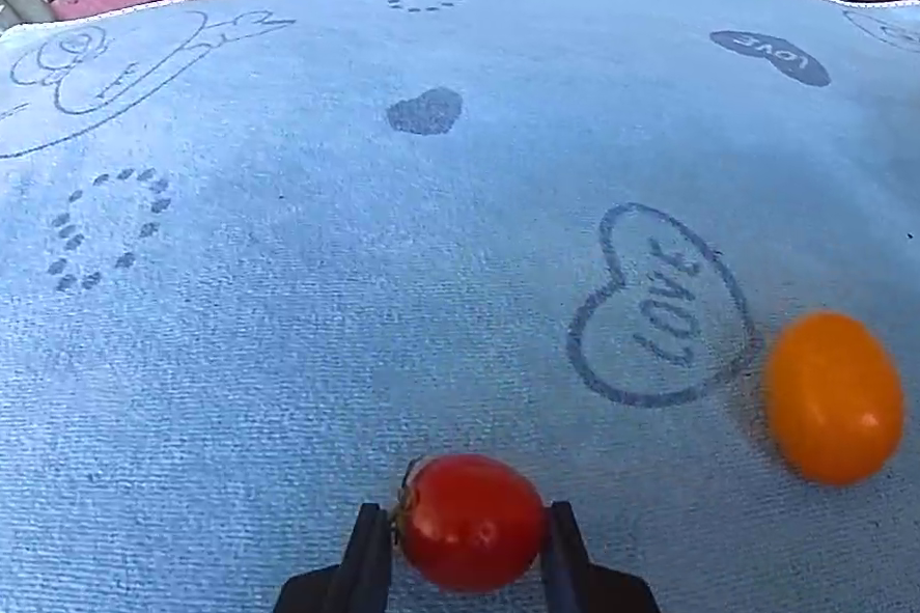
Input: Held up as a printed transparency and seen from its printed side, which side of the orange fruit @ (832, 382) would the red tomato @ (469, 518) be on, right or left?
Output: left
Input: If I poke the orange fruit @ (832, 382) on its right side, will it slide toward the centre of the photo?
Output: yes
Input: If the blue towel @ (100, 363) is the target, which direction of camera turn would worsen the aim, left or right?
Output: right
